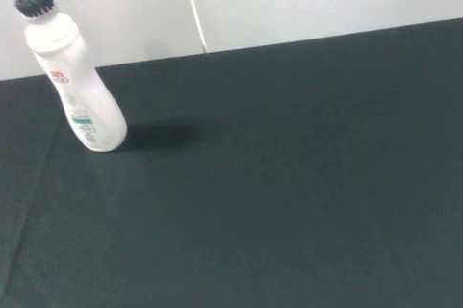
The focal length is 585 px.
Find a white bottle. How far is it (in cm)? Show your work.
Location: (75, 91)
Endpoints: (50, 82), (91, 61)
Size in pixels = sqrt((91 - 50)^2 + (82 - 61)^2) = 46 px
Real size: about 3.7 cm
Distance from the camera = focal length * real size / size in pixels = 585 * 3.7 / 46 = 47.1 cm
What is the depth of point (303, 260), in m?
0.465
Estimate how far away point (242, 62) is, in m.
0.639
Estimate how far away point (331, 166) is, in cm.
53.1
